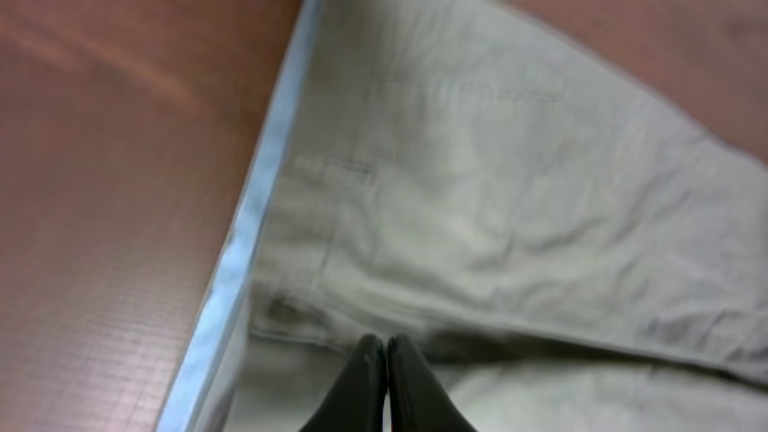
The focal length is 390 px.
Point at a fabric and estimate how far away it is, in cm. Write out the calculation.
Location: (508, 202)
Edge pixels: (509, 335), (537, 24)
Apparent size = √((537 - 509)² + (335 - 24)²) = 312 px
Real size ≈ 22.8 cm
Depth = focal length · real size / apparent size = 390 · 22.8 / 312 = 28.5 cm
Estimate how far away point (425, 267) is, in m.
0.25
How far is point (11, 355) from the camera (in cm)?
17.7
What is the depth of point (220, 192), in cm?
20.9
